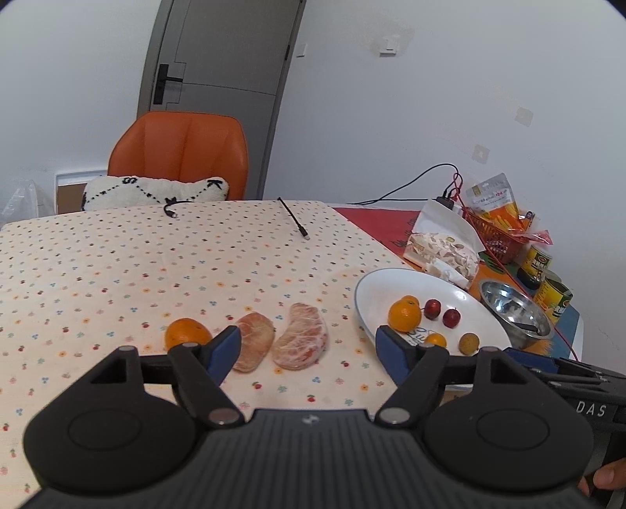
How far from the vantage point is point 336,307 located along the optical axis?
34.7 cm

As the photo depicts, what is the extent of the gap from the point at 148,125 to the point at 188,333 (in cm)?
87.8

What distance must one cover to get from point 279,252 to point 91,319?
279 millimetres

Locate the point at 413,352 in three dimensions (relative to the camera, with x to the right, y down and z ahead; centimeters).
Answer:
(4.1, 3.6, 10.6)

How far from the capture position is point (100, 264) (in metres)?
0.30

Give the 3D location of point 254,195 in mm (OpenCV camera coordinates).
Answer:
(-388, -459, 1957)

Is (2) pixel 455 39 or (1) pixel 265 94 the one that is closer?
(2) pixel 455 39

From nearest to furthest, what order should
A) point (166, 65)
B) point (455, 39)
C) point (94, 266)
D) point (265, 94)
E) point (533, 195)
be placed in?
point (94, 266), point (533, 195), point (455, 39), point (166, 65), point (265, 94)

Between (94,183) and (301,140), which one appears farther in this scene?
(301,140)

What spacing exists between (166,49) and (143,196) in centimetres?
107.2

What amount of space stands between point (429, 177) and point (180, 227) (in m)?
0.85

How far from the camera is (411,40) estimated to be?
2.848ft

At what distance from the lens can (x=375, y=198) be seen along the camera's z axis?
3.836 feet

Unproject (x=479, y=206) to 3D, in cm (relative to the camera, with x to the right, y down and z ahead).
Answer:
(50.2, -16.4, 74.6)

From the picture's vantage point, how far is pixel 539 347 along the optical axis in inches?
13.83

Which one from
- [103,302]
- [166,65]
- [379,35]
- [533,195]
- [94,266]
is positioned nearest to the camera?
[103,302]

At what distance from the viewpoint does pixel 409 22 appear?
0.84m

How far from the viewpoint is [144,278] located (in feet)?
1.00

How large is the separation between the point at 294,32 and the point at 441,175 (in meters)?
1.39

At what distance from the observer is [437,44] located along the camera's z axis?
786 mm

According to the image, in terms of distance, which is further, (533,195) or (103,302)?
(533,195)

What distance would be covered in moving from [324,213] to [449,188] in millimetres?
341

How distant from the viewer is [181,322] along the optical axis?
0.713ft
